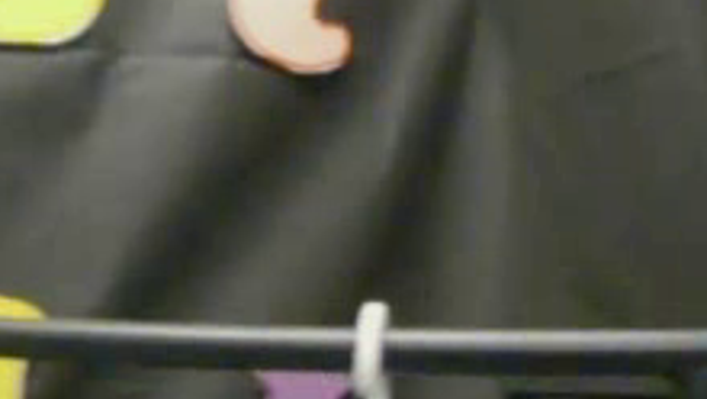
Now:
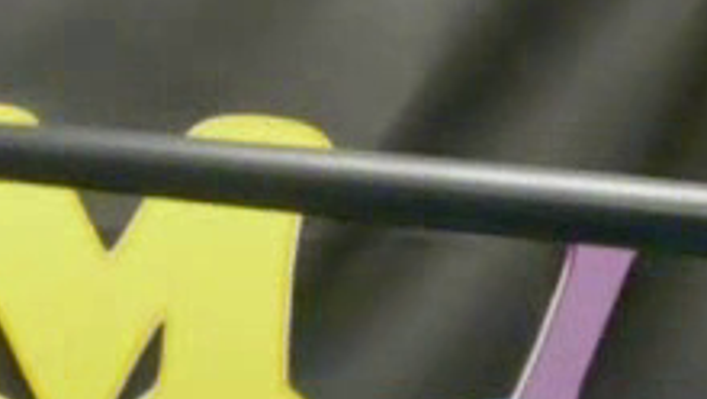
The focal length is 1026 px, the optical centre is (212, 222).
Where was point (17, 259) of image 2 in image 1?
out of view
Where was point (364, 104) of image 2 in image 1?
[72, 283]
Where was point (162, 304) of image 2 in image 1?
out of view
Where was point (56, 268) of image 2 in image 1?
out of view
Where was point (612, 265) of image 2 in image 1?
out of view
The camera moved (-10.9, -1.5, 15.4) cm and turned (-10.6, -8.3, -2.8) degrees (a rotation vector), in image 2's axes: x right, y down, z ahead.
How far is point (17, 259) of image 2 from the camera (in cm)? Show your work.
Same point in image 1: out of view, so can't triangulate
Estimated depth ~ 71.7 cm
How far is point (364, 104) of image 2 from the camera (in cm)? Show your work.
Same point in image 1: (72, 283)
Lens distortion: too large to triangulate
Estimated depth ~ 79.2 cm
